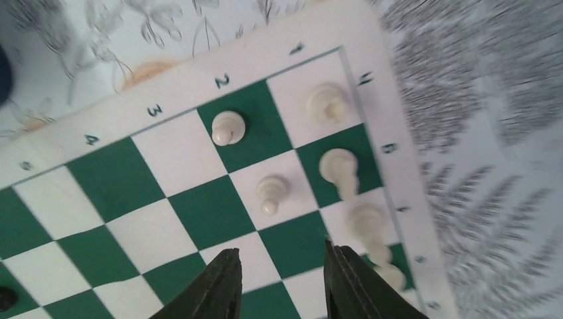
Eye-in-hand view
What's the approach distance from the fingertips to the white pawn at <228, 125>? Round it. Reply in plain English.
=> In the pointing direction, the distance still to close between the jaws and the white pawn at <228, 125> is 0.06 m.
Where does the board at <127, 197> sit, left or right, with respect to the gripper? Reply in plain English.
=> With respect to the fingers, the board is located on the left.
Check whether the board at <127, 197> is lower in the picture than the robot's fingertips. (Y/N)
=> N.
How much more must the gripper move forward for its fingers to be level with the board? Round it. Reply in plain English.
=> Moving straight along its axis, the tool tip reaches the level of the board after 0.06 m.
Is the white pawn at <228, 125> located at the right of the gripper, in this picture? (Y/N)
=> N.
